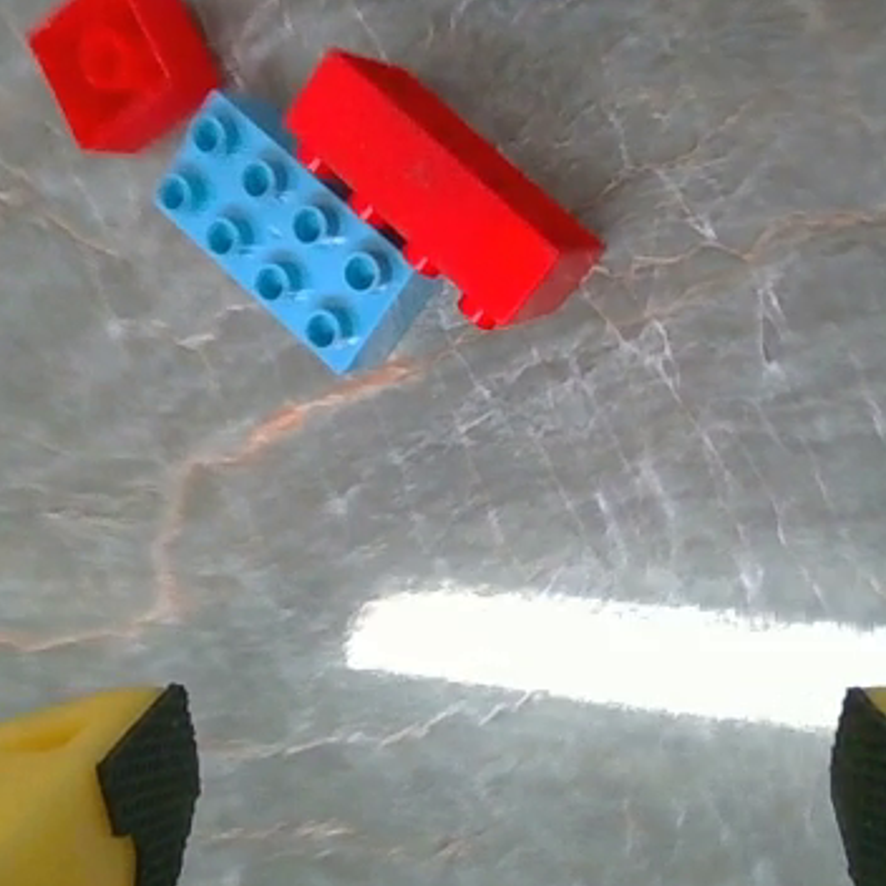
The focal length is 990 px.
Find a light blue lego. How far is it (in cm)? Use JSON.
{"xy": [273, 225], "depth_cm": 22.0}
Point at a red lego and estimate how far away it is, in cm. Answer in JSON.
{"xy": [373, 129], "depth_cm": 19.4}
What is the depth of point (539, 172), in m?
0.216
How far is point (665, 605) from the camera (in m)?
0.219
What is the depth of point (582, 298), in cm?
21.6
